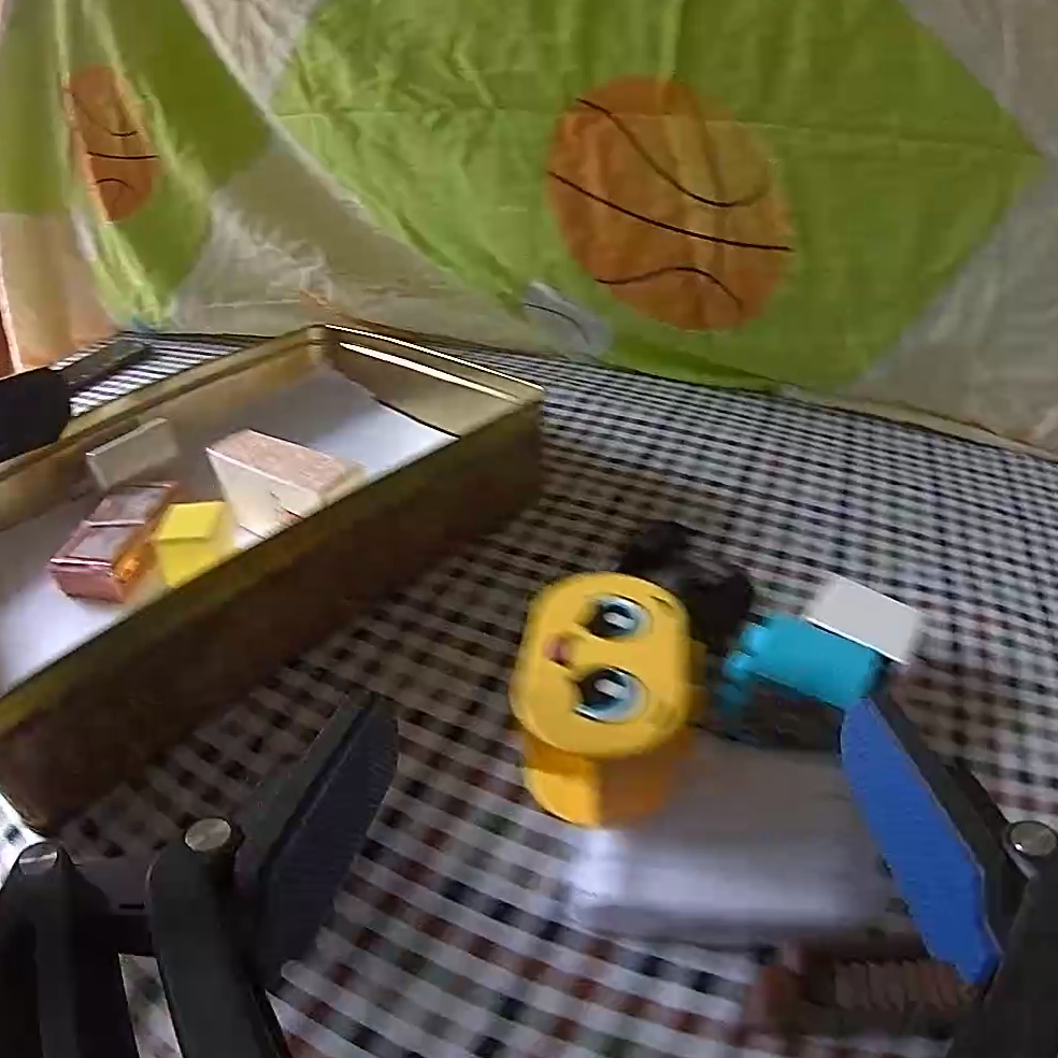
[request] Does the toy have a width smaller than 3 cm? Answer yes or no.
[reply] no
[request] To end up at the toy, should the yellow block at column 194, row 533 be nudged left or right?
[reply] right
